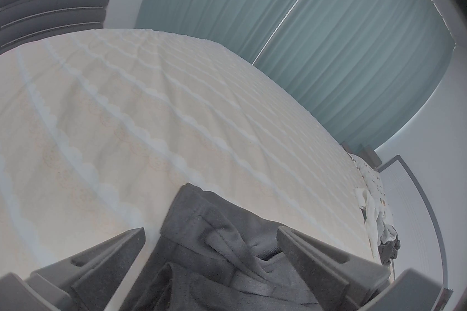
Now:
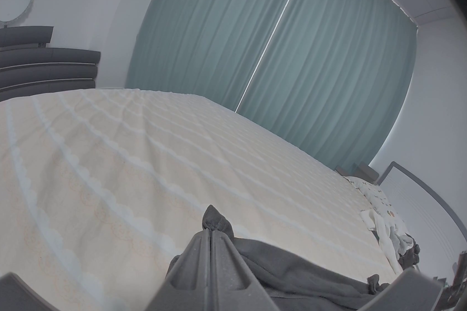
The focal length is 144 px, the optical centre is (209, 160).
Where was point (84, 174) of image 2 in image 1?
[103, 100]
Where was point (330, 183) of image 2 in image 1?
[333, 153]
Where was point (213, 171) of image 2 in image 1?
[225, 112]
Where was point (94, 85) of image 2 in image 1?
[101, 29]
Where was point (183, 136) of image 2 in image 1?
[198, 76]
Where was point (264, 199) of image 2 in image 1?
[269, 146]
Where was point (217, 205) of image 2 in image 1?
[227, 140]
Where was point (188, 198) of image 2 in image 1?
[200, 129]
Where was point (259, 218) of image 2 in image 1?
[263, 159]
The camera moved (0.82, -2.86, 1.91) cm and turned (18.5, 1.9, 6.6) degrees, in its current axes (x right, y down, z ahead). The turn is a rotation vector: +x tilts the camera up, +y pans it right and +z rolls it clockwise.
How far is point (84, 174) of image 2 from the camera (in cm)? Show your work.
Same point in image 1: (103, 100)
Lens distortion: too large to triangulate
Estimated depth: about 15.3 cm
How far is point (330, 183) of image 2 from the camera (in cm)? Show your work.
Same point in image 1: (333, 153)
Lens distortion: too large to triangulate
Estimated depth: about 62.2 cm
